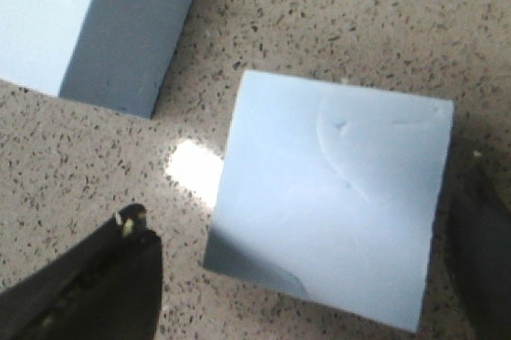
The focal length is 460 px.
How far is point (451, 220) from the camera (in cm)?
11.3
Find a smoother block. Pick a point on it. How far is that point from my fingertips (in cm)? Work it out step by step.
Where the fingertips would meet: pixel (302, 235), depth ≈ 11.7 cm
Smoother block: pixel (332, 179), depth ≈ 12.2 cm
Ahead = object depth - fingertip depth = 12.2 - 11.7 = 0.5 cm
Right of the fingertips ≈ 0.8 cm
Down from the fingertips ≈ -1.3 cm
Total distance = sqrt(ahead^2 + right^2 + down^2) = sqrt(0.5^2 + 0.8^2 + (-1.3)^2) = 1.6 cm
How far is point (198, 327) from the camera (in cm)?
18.1
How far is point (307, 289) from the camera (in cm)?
12.0
